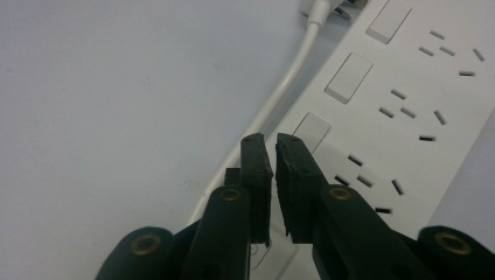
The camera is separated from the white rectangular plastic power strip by 13cm.
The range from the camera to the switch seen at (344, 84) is 14cm.
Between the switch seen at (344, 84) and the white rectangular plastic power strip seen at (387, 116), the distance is 3cm.
